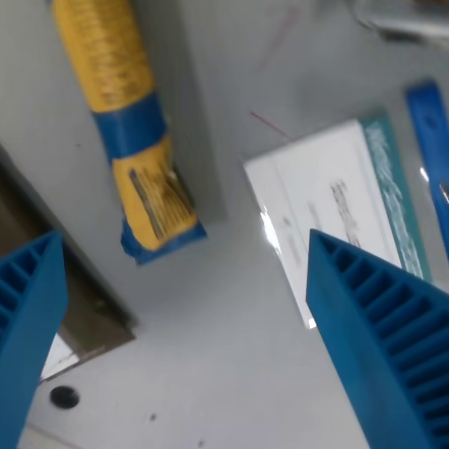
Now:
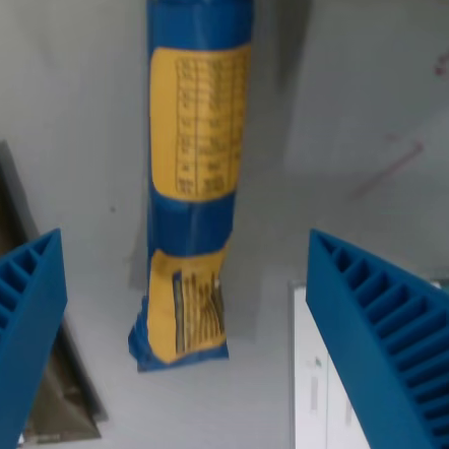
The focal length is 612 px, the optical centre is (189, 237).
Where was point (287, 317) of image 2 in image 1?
[247, 190]
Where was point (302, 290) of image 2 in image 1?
[250, 163]
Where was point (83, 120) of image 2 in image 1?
[29, 80]
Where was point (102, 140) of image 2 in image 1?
[48, 91]
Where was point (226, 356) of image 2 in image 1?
[204, 235]
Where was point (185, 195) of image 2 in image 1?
[111, 105]
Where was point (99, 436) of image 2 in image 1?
[133, 337]
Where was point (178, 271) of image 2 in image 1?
[131, 170]
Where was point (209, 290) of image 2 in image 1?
[163, 178]
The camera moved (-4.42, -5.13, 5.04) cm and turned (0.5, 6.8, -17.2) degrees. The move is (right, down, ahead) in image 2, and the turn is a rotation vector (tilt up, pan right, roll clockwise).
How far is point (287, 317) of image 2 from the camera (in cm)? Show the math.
In image 1: (247, 190)
Lens distortion: small
Corrected for the turn = (247, 190) rotated by (-0.5, -6.8, 17.2) degrees = (186, 204)
Shift in y = 204 - 317 = -113 px
Pixels from centre = 204 - 237 = -33 px
Depth = (focal length * move down - pixels from centre * move ahead) / shift = (612 * (-5.13) - (-33) * 5.04) / (-113) = (-3139.56 - (-166.32)) / (-113) = -2973.24 / (-113) = 26.3 cm
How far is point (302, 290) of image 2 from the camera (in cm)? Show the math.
In image 1: (250, 163)
Lens distortion: small
Corrected for the turn = (250, 163) rotated by (-0.5, -6.8, 17.2) degrees = (196, 179)
Shift in y = 179 - 290 = -111 px
Pixels from centre = 179 - 237 = -58 px
Depth = (focal length * move down - pixels from centre * move ahead) / shift = (612 * (-5.13) - (-58) * 5.04) / (-111) = (-3139.56 - (-292.32)) / (-111) = -2847.24 / (-111) = 25.7 cm
